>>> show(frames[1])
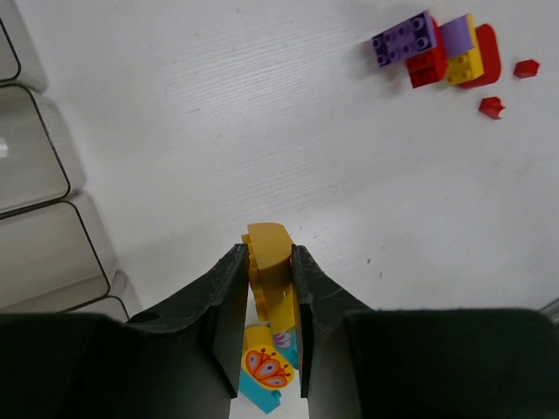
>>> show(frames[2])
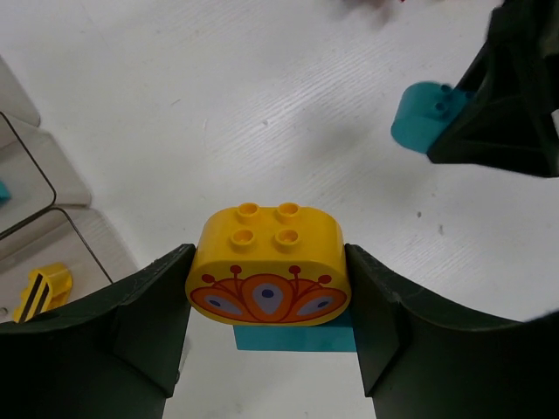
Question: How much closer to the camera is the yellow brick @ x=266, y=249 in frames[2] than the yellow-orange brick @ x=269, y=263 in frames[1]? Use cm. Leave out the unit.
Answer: 2

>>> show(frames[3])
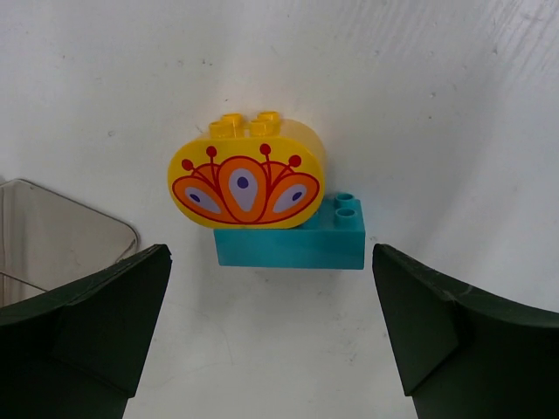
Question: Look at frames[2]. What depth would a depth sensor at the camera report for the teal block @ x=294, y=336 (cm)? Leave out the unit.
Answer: 15

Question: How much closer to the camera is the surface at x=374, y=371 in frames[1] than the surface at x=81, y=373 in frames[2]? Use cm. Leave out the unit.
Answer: 3

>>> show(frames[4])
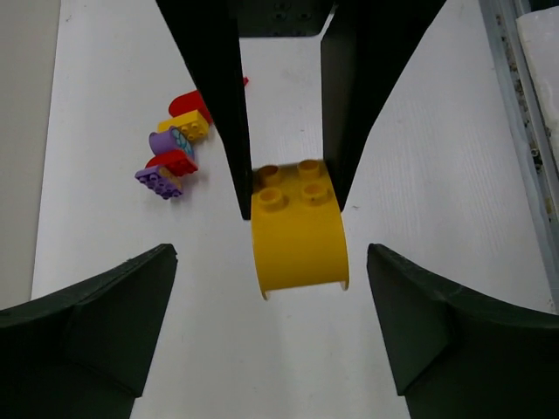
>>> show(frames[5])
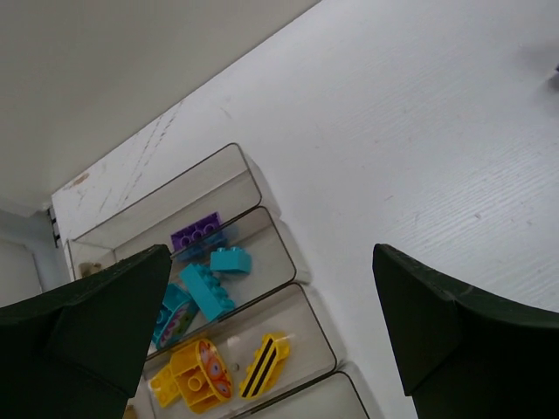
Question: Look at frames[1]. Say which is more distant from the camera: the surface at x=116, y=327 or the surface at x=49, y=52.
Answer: surface at x=49, y=52

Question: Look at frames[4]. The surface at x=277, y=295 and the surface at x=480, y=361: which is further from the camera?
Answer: surface at x=277, y=295

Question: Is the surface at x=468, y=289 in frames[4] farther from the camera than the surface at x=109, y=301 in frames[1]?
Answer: no

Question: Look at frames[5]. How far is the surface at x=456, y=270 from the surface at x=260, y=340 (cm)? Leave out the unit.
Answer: 20

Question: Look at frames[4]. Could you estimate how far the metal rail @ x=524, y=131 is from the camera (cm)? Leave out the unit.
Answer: 38

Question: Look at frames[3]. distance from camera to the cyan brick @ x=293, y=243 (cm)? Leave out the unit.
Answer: 14

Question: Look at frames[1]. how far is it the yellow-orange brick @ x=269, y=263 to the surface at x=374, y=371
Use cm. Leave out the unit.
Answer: 11

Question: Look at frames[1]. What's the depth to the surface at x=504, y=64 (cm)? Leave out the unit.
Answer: 42

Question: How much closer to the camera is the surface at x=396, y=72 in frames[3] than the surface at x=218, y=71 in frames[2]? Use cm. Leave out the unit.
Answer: 17

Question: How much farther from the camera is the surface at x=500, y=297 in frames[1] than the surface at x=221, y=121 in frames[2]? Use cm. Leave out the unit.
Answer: 19

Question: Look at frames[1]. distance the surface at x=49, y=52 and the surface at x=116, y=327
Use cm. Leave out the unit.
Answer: 31

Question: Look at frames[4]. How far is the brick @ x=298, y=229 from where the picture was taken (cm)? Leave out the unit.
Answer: 12

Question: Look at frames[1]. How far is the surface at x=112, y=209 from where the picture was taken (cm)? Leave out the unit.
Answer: 30

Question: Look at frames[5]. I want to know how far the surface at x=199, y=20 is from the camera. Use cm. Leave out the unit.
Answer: 39

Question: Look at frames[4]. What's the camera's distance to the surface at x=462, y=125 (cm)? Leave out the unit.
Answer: 40

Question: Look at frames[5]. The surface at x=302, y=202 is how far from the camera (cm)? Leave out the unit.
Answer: 38

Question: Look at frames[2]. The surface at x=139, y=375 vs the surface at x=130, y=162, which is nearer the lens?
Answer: surface at x=139, y=375

